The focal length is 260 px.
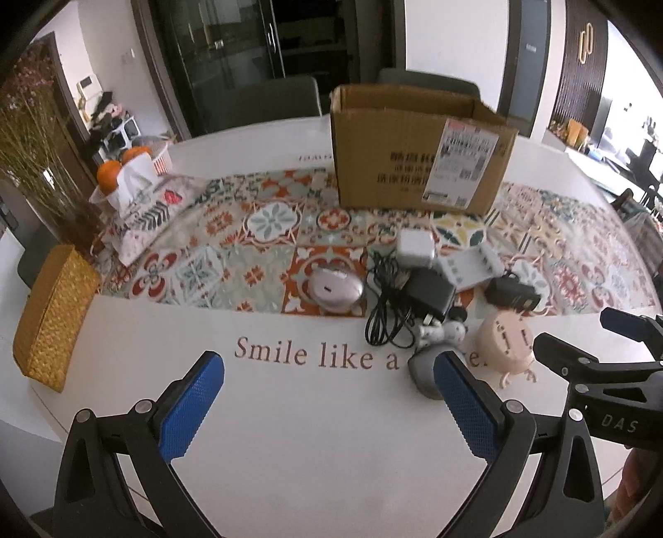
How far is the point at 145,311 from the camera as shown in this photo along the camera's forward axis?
30.1 centimetres

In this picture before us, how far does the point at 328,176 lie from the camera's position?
1.380ft

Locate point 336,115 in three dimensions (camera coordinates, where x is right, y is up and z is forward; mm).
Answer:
(9, 187, 244)

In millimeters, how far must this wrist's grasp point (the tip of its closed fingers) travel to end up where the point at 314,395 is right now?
125

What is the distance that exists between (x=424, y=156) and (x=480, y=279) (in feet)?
0.54

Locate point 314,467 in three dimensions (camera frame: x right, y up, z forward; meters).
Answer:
(-0.013, -0.172, 0.190)

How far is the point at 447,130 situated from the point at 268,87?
64.2 centimetres

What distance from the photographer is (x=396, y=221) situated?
0.34 metres

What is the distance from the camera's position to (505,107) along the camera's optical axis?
2.27m

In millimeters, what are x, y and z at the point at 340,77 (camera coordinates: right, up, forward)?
(153, 2564, 2436)

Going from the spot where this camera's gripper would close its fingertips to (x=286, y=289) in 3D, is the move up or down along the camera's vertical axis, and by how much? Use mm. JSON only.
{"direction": "up", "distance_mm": 25}

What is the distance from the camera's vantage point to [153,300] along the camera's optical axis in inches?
12.22

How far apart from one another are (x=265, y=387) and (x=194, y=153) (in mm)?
661

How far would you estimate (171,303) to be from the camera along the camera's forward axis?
305mm

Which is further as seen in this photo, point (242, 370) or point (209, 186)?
point (209, 186)

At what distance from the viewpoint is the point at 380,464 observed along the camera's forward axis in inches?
7.32

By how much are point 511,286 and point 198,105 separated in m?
2.01

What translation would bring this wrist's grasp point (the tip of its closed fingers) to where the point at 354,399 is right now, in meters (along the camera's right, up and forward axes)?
(0.024, -0.078, 0.093)

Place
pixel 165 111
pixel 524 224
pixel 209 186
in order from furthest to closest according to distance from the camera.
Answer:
1. pixel 165 111
2. pixel 209 186
3. pixel 524 224

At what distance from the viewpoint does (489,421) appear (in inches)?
2.39

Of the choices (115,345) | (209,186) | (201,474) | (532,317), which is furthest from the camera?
(209,186)

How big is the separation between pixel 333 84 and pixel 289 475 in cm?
357.3

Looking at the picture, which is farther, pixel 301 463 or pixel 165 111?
pixel 165 111

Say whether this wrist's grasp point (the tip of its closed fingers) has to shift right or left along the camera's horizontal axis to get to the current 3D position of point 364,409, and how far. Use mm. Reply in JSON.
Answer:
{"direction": "right", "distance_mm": 34}

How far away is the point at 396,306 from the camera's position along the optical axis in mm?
253

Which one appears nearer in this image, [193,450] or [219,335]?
[193,450]

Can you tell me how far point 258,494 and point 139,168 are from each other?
0.51 metres
